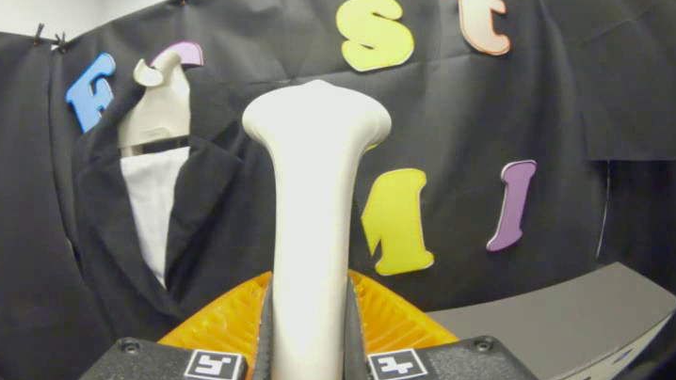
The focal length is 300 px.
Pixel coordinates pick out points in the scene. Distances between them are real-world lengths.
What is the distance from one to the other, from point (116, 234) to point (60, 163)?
771 mm

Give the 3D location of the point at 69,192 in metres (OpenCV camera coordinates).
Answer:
(-0.886, 0.050, 0.712)

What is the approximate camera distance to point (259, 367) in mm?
70

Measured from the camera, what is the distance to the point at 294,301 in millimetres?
112

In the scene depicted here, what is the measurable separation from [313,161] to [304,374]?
4.10 inches

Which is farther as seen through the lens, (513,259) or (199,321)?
(513,259)

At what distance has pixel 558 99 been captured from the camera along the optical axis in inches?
25.20

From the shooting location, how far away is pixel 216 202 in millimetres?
303

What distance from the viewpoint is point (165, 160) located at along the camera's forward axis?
315 millimetres

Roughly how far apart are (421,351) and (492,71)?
0.804m

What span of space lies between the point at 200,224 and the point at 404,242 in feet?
1.854

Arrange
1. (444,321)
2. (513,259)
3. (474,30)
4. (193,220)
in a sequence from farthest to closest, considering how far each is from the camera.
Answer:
(513,259)
(474,30)
(444,321)
(193,220)

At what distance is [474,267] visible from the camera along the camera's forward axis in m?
0.765

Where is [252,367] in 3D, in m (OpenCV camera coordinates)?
(-0.023, 0.061, 0.071)

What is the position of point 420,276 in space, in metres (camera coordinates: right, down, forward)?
(0.223, 0.271, 0.771)

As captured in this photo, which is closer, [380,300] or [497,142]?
[380,300]

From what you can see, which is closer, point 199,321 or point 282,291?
point 199,321

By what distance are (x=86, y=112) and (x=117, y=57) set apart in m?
0.236

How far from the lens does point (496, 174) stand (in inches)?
27.99

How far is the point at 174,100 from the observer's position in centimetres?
32.4

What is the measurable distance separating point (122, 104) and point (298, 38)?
540mm

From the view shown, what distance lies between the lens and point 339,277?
0.396 ft

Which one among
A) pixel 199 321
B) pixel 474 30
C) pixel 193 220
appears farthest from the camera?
pixel 474 30
